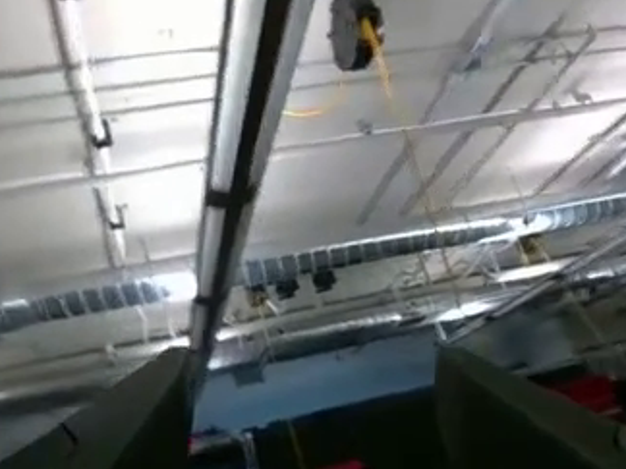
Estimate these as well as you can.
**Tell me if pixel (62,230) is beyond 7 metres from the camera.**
no

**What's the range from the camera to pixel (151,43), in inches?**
around 101.4 inches

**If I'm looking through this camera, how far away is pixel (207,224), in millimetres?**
around 2424 millimetres

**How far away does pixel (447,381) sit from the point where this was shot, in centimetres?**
around 10.1 centimetres

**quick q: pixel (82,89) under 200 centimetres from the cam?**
no

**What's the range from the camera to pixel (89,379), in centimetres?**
around 487.0 centimetres

